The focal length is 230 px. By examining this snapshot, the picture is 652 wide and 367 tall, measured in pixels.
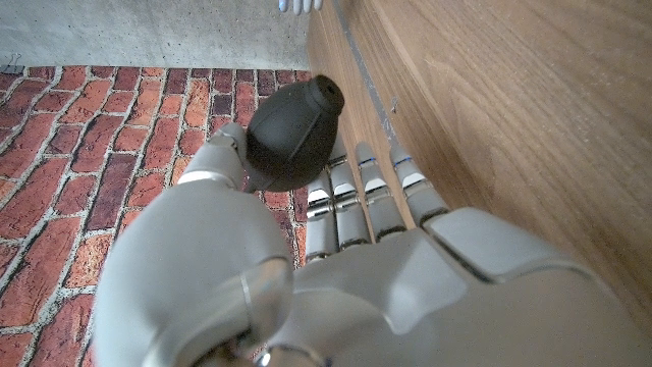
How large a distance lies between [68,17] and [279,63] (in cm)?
61.5

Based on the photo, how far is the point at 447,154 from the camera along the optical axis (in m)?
0.228

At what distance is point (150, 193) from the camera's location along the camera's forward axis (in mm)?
493

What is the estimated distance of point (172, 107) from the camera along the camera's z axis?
2.147ft

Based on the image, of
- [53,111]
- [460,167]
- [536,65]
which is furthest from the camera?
[53,111]

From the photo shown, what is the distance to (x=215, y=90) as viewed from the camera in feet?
2.372

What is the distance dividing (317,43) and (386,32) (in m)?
0.431

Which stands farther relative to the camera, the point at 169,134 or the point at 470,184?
the point at 169,134

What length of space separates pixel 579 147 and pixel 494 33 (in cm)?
10.4

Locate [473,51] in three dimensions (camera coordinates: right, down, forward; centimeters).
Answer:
(13.4, -11.2, 20.0)

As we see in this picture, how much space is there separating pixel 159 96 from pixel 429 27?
735mm

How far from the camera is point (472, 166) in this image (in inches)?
7.99

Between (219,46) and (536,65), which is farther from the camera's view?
(219,46)

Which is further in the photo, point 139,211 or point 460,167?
point 139,211

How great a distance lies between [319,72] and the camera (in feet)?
2.242

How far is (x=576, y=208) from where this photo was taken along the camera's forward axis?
0.449 ft

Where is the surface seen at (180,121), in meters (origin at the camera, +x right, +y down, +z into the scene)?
(-0.389, -0.173, 0.629)

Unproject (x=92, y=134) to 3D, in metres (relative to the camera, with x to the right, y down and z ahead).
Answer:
(-0.556, -0.124, 0.550)

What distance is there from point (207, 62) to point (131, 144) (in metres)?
0.401

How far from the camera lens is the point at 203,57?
0.794 meters

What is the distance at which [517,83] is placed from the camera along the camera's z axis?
6.55 inches

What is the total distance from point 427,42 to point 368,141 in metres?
0.164

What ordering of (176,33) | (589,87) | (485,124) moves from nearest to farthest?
1. (589,87)
2. (485,124)
3. (176,33)
